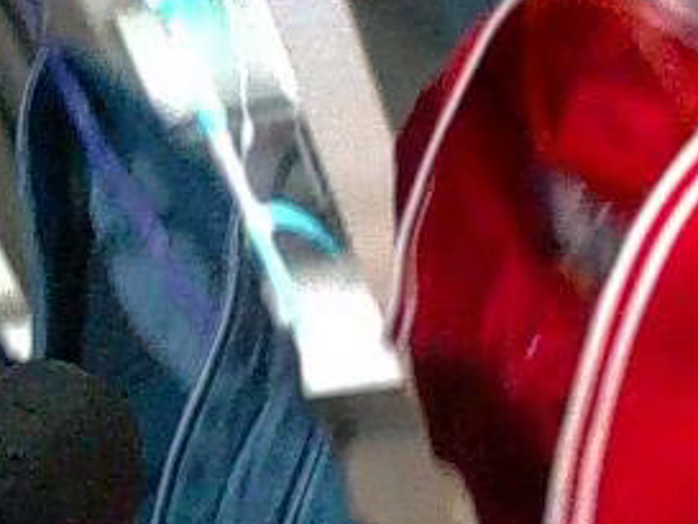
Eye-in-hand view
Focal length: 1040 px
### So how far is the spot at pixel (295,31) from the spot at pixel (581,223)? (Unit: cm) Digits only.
52.0

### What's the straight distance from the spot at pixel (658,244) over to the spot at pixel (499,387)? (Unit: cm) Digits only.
13.2

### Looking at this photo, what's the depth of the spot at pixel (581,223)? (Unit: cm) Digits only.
32.4

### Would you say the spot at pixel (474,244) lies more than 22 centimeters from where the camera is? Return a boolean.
true

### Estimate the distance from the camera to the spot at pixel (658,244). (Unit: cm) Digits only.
21.9

